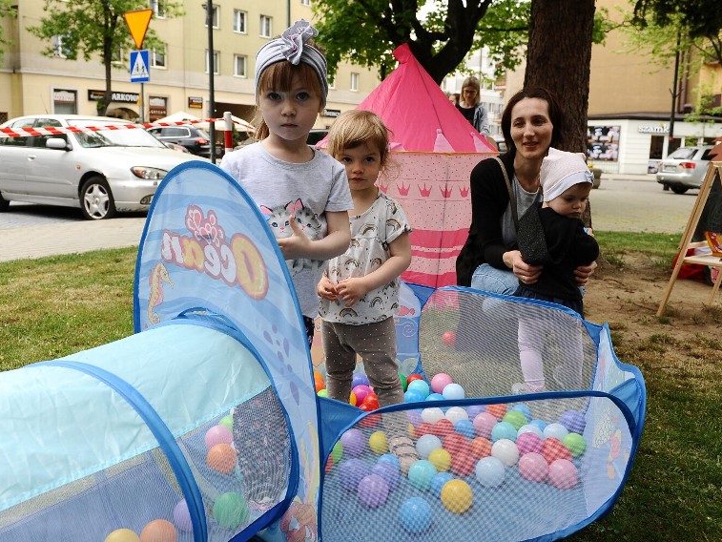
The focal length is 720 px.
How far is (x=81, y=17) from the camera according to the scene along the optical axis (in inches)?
990

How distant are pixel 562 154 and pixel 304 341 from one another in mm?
1462

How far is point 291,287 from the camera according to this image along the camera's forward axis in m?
1.78

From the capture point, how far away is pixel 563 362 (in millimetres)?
2893

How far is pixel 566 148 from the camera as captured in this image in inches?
236

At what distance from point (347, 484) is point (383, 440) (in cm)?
17

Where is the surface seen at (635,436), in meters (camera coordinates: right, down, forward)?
(0.81, 0.49, 2.09)

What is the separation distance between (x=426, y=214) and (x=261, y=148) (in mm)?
2849

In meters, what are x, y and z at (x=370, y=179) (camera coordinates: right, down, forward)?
(0.04, -0.35, 2.78)

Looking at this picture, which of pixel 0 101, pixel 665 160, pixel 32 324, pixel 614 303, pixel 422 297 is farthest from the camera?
pixel 0 101

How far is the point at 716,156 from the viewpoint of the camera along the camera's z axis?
6.76 meters

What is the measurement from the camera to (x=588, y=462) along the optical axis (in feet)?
7.02

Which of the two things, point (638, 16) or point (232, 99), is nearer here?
point (638, 16)

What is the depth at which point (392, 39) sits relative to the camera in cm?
1213

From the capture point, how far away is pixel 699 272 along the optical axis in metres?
6.65

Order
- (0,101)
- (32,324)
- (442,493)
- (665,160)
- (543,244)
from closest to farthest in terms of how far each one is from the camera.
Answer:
(442,493) < (543,244) < (32,324) < (665,160) < (0,101)

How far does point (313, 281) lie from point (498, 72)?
49.7 feet

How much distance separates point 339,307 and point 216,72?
35658 mm

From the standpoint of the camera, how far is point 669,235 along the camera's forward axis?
988cm

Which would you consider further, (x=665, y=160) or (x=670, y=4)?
(x=665, y=160)

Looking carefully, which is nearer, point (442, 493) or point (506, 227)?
point (442, 493)

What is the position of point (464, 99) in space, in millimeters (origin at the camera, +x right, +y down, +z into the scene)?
(1091, -1796, 7491)

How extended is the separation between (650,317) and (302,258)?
370 centimetres
